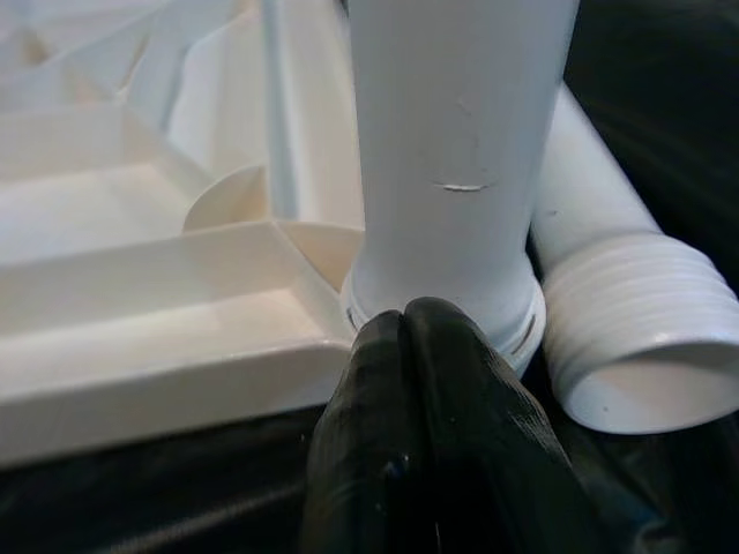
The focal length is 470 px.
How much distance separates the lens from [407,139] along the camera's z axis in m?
0.080

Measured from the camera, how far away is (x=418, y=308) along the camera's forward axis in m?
0.080

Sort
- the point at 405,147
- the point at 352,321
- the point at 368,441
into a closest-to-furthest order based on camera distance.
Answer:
the point at 368,441 → the point at 405,147 → the point at 352,321

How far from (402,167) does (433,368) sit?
38mm

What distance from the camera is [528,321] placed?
0.114 metres

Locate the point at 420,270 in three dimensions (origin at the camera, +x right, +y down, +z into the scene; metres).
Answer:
(0.011, 0.000, 0.100)

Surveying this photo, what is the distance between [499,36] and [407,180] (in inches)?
1.11

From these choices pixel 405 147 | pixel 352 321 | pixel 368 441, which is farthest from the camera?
pixel 352 321

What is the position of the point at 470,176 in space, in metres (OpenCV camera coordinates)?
(0.017, -0.017, 0.082)

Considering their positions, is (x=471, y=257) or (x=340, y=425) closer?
(x=340, y=425)

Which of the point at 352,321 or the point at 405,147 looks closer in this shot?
the point at 405,147

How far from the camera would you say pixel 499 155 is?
79mm

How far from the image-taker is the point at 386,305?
108 millimetres

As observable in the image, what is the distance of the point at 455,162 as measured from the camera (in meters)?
0.081

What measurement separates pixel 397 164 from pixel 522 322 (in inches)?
2.14

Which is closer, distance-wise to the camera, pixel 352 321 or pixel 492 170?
pixel 492 170

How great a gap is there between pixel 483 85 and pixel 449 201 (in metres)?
0.022

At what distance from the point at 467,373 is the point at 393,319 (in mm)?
21

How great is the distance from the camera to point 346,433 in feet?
0.200

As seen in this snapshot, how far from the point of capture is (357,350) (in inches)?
3.19

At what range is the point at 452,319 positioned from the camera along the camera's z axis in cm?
7.8

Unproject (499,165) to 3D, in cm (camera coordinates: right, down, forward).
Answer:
(2.2, -1.8, 8.1)
